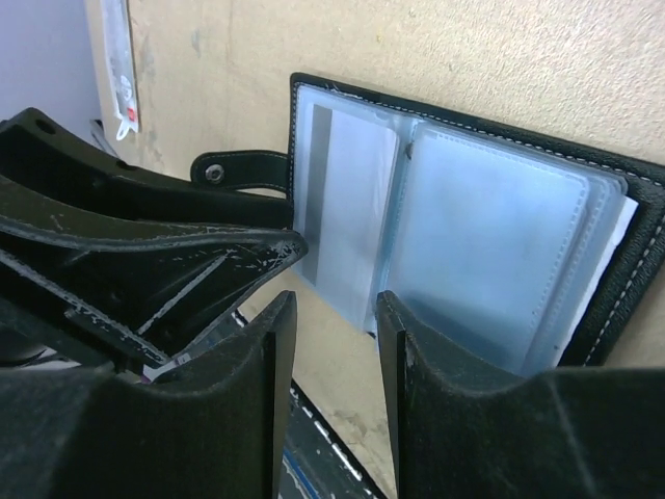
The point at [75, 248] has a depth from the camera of 134 mm.
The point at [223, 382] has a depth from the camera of 68 mm.
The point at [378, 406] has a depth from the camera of 204 mm.
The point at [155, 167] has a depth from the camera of 411 mm.
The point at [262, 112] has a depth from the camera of 226 mm.
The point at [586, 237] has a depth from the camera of 98 mm.
